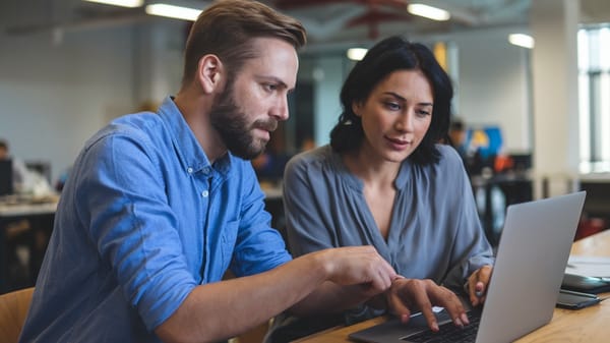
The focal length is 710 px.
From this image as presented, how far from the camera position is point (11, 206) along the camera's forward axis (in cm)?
577

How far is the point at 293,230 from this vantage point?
1868 mm

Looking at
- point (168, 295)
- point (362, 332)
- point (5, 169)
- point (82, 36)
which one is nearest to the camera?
point (168, 295)

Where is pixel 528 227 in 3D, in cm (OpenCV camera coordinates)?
(34, 8, 108)

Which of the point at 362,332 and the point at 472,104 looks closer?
the point at 362,332

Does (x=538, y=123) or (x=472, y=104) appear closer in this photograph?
(x=538, y=123)

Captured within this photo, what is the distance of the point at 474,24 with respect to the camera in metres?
10.2

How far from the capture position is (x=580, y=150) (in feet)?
23.9

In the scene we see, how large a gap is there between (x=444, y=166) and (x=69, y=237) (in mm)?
1113

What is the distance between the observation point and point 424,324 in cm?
136

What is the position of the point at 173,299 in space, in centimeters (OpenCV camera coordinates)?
(-20, 19, 108)

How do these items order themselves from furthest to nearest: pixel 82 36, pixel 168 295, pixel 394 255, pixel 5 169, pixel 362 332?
1. pixel 82 36
2. pixel 5 169
3. pixel 394 255
4. pixel 362 332
5. pixel 168 295

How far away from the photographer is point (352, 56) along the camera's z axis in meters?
12.9

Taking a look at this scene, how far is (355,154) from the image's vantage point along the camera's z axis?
6.61 ft

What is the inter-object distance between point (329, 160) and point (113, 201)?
36.4 inches

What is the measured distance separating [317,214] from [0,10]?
10865mm

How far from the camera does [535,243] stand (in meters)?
1.14

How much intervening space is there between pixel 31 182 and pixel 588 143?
9.68m

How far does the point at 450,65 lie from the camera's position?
13438mm

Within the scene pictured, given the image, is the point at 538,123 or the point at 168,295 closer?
the point at 168,295

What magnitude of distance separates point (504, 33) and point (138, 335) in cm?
1228

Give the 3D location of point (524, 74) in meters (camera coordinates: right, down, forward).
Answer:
(4.00, -1.76, 13.04)

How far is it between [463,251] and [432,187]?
19 cm
